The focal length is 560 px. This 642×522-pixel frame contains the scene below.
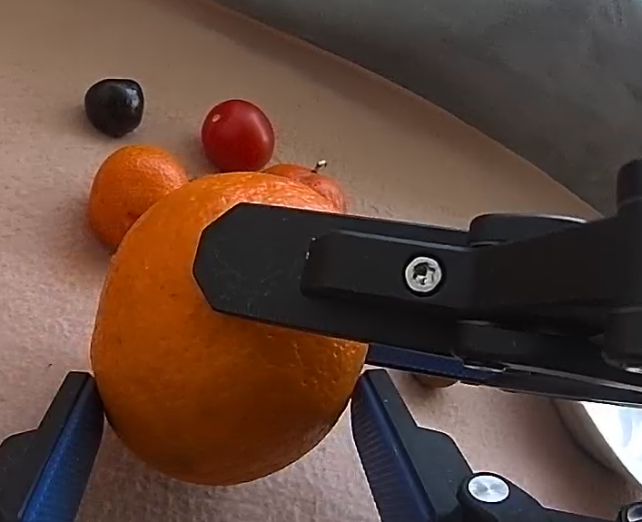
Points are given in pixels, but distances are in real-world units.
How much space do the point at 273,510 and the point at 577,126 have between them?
15.10 inches

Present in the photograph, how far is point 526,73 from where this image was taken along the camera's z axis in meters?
0.361

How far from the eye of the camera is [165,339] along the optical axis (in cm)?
9.7

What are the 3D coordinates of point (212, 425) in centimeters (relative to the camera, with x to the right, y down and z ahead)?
(-1.9, 3.0, 9.8)

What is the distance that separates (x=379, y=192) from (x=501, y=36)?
146 millimetres

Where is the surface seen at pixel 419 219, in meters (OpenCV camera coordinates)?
(0.056, -0.023, 0.310)

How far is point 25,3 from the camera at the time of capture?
0.758ft

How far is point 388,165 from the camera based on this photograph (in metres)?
0.328

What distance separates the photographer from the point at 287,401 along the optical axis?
0.100 m

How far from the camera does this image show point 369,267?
8.0cm

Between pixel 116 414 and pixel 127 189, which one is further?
pixel 127 189

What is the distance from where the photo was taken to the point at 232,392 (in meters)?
0.097

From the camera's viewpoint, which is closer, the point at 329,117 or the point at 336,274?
the point at 336,274

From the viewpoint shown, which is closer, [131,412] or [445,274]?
[445,274]

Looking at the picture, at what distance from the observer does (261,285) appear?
89 millimetres

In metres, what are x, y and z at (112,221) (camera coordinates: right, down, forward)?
(-0.066, -0.012, 0.167)

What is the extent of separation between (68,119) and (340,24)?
18.9 centimetres

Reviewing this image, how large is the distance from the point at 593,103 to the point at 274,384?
0.400m

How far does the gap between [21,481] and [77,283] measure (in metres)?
0.099

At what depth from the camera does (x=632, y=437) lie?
0.994ft

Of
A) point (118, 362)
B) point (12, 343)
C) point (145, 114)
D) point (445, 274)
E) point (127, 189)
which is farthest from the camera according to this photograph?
point (145, 114)

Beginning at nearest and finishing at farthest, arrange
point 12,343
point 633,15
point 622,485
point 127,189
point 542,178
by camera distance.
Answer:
1. point 12,343
2. point 127,189
3. point 622,485
4. point 633,15
5. point 542,178
